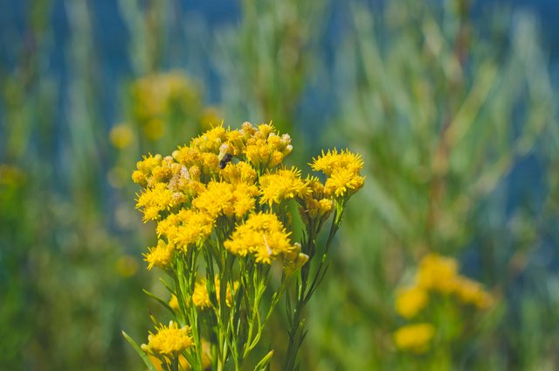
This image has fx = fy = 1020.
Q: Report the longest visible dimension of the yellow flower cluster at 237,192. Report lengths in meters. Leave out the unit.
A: 0.072
